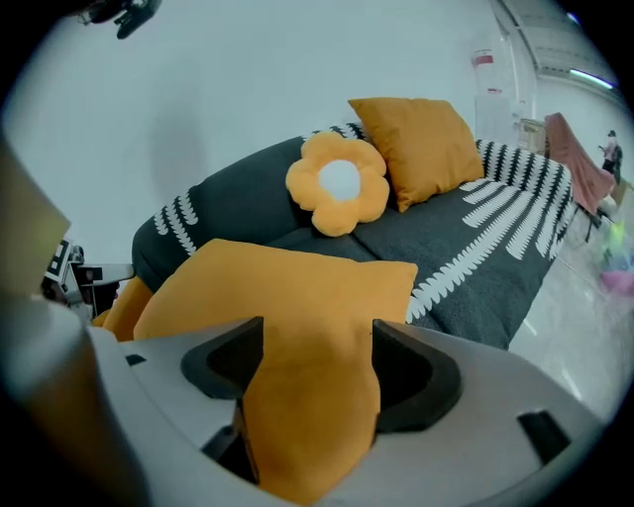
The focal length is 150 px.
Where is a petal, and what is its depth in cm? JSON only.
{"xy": [333, 217], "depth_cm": 38.5}
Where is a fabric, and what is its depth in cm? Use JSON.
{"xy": [423, 140], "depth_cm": 32.4}
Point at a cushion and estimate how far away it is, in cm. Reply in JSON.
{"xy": [338, 182], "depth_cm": 38.1}
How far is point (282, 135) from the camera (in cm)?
42.7
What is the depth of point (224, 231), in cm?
44.3
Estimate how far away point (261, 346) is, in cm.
7.9
